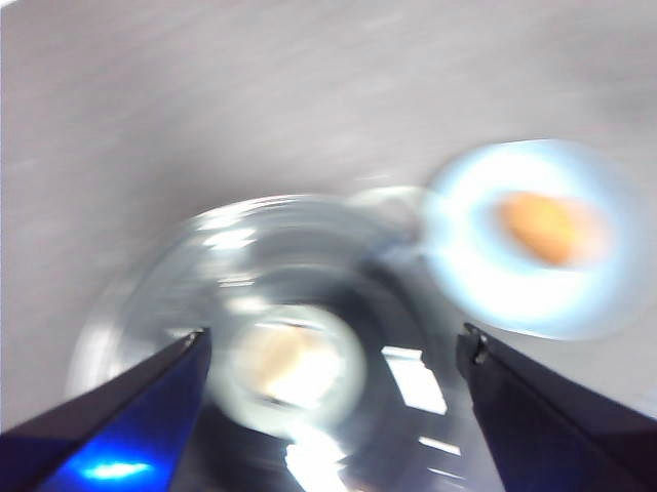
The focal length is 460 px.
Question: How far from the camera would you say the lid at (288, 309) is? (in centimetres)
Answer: Somewhere near 26.5 centimetres.

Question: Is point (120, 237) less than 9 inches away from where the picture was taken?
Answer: no

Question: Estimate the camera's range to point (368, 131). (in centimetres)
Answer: Roughly 51.3 centimetres from the viewpoint.

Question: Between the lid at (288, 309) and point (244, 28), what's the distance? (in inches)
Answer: I get 16.4 inches.

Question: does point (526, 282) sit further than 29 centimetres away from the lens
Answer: yes

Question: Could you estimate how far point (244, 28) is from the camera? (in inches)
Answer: About 21.7 inches.

